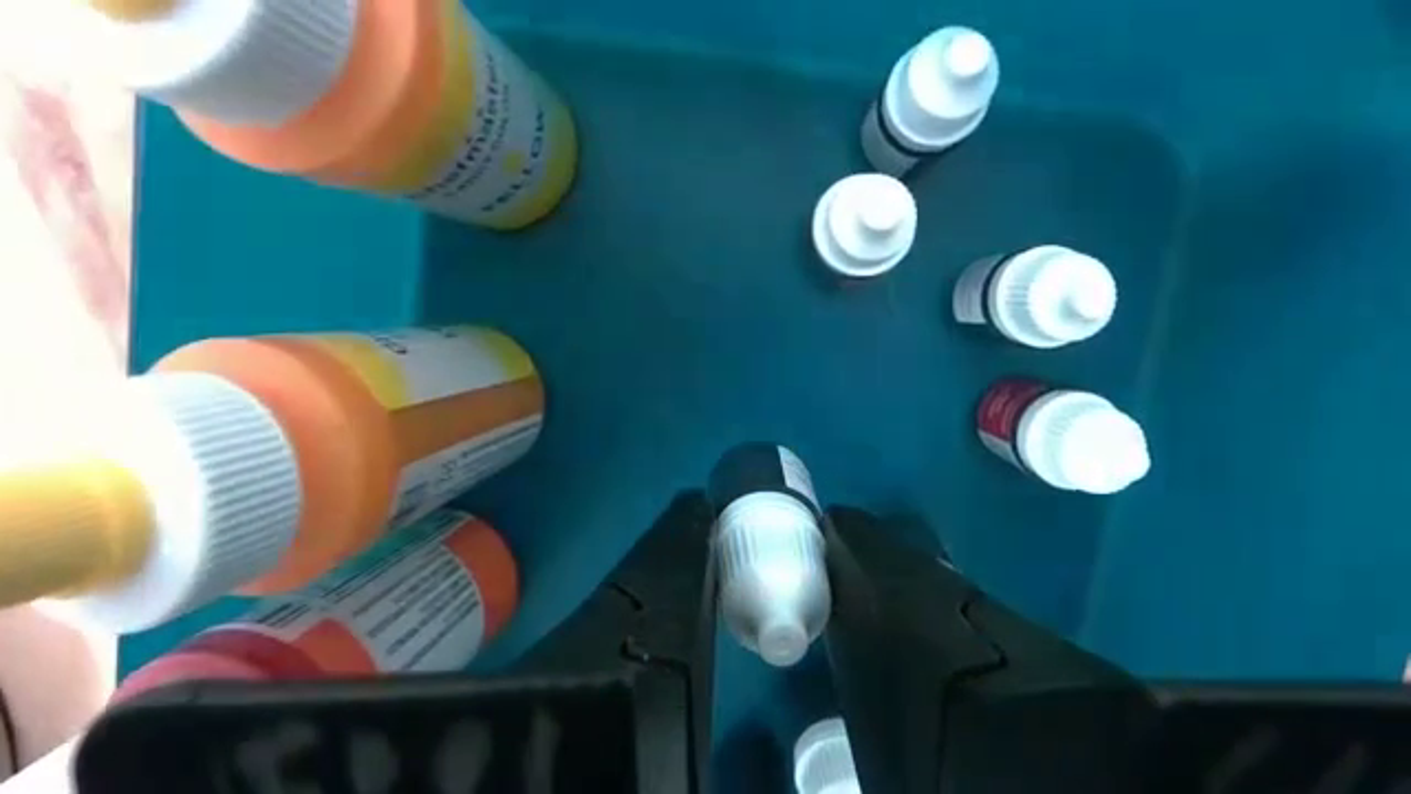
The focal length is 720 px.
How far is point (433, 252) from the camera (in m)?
0.166
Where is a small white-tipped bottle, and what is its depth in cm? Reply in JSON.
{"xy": [929, 111], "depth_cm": 11.7}
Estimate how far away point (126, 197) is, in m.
0.172
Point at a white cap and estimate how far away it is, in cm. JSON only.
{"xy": [865, 212], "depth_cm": 11.9}
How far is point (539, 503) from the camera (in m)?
0.172
